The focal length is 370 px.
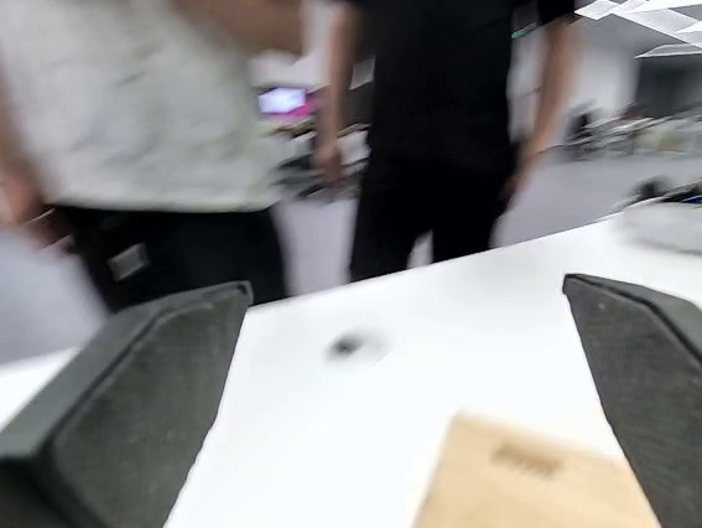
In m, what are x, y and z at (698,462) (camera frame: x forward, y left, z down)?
(0.051, -0.053, 0.030)

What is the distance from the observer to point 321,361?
0.41 m

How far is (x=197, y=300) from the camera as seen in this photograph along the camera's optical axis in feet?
0.26

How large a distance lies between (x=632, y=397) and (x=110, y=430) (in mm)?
89

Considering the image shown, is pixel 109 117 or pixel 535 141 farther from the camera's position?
pixel 535 141

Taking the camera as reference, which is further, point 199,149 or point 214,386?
point 199,149

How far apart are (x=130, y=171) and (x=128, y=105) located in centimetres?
10.0

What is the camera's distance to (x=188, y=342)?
7.4 cm

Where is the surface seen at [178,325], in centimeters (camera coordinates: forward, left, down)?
(7.1, 3.1, 1.1)

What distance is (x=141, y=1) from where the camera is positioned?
0.56 m

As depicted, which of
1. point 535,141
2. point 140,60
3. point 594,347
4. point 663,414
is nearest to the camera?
point 663,414

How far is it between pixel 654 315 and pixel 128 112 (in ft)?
2.33

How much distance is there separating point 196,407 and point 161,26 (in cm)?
66.1

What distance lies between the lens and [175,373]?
70 millimetres

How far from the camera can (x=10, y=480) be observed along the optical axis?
4.4 cm

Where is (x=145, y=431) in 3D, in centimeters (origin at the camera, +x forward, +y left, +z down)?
(6.2, 3.3, 2.7)

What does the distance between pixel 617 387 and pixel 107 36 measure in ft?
2.36

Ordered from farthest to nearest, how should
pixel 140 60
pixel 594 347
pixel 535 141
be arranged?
pixel 535 141
pixel 140 60
pixel 594 347

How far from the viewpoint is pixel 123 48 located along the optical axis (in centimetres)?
57.3

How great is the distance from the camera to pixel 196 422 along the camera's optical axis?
0.252 ft

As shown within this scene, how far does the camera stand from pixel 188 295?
0.08 meters

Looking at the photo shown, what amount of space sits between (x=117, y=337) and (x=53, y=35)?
2.323 feet
